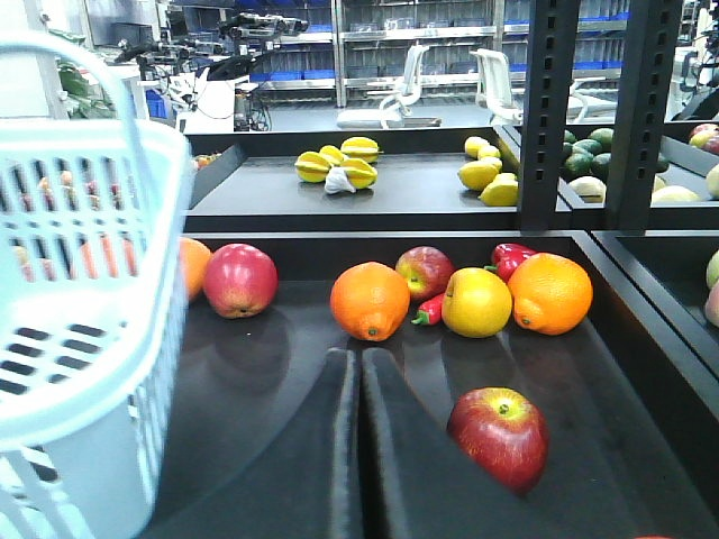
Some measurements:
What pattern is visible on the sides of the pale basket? The sides of the pale basket have rows of elongated openings.
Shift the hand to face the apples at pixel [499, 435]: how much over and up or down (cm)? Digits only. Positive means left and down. [-10.1, 20.3]
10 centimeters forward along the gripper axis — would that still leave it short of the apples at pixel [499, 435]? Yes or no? Yes.
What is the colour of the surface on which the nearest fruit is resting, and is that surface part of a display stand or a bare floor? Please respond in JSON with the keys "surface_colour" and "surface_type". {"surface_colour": "black", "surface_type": "display stand"}
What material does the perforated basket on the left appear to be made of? The perforated basket appears to be made of plastic.
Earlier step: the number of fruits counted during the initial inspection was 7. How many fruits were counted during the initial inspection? The initial inspection counted 7 fruits.
